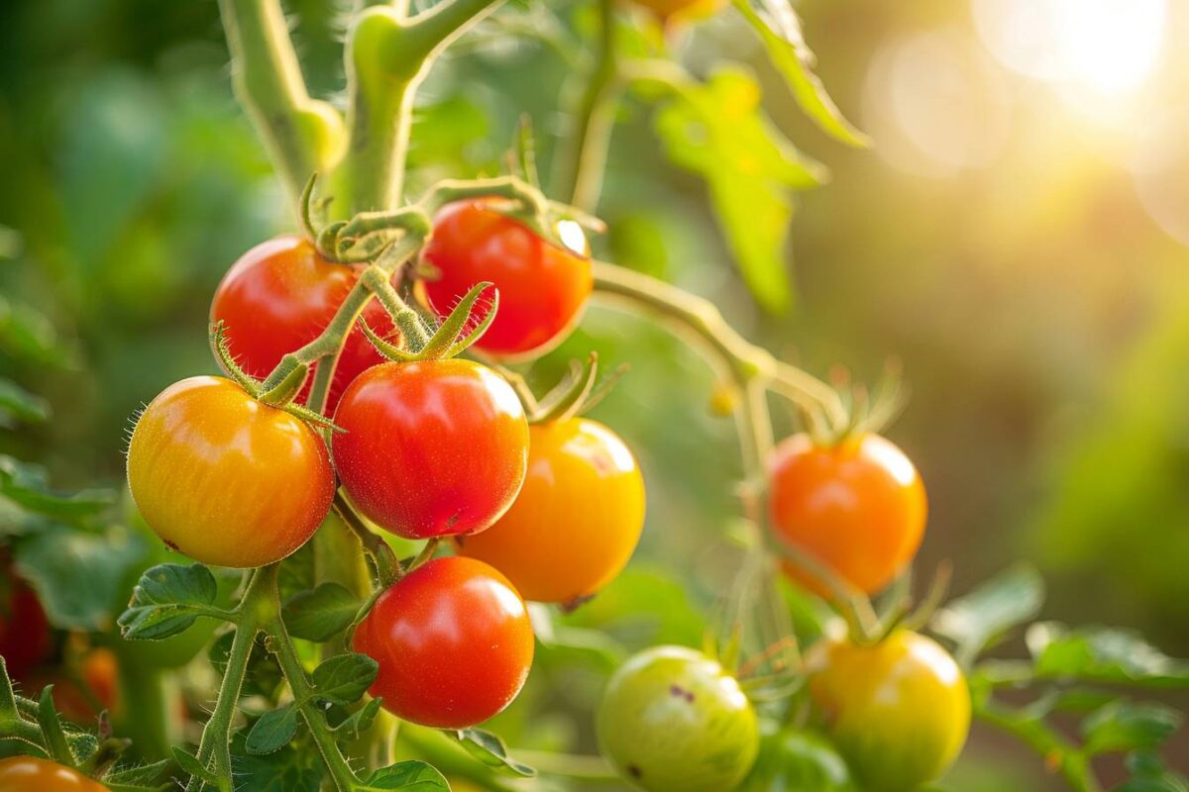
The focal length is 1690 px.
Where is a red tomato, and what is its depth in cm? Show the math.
Pixel: (430, 446)
Opposite edges: (335, 437), (525, 456)
Span in the image = √((525 − 335)² + (456 − 437)²) = 191 px
Physical span ≈ 2.7 cm
Distance from the camera = focal length × physical span ÷ span in the image = 1690 × 2.7 ÷ 191 = 23.9 cm
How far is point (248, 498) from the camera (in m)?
0.230
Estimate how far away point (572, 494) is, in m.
0.268
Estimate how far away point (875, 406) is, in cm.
34.6
